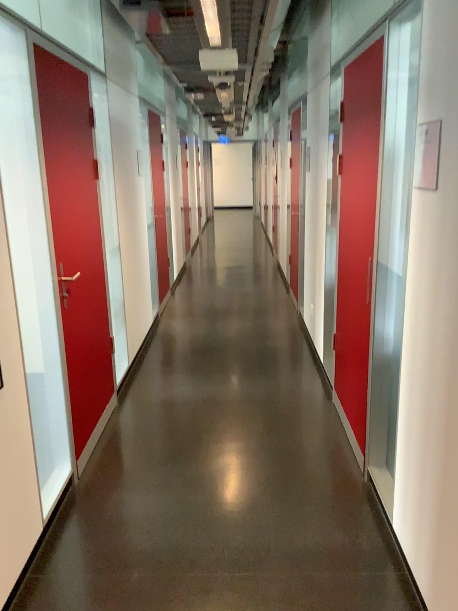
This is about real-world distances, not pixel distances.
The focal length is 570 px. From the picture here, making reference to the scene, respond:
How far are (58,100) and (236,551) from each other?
2299mm

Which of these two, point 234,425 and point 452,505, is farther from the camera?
point 234,425

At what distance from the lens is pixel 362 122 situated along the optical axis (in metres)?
2.83

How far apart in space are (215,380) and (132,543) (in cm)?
189

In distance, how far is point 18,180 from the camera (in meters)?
2.34

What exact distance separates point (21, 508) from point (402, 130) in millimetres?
2203

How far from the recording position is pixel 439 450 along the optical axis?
1.78 metres

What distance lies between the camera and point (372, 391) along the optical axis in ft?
9.20

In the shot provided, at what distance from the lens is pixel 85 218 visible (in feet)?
10.5

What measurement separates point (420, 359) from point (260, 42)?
306 cm

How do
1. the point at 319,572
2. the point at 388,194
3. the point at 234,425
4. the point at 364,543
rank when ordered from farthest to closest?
the point at 234,425 > the point at 388,194 > the point at 364,543 > the point at 319,572

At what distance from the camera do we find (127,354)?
14.5 ft

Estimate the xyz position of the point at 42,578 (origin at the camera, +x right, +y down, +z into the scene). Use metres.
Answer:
(-0.76, 1.10, 2.28)

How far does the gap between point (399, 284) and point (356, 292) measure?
59 cm

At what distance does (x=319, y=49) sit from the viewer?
4023 mm

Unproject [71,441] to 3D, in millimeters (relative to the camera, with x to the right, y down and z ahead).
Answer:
(-812, 704, 2914)

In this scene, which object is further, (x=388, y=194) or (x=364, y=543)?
(x=388, y=194)

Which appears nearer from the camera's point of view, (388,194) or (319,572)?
(319,572)

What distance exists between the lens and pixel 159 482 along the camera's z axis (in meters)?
2.91

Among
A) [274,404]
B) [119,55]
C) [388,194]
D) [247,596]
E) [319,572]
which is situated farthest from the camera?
[119,55]

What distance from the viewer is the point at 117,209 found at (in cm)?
407

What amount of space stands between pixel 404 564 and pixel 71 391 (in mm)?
1765

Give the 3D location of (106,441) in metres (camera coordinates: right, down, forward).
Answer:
(-0.74, 0.82, 3.40)
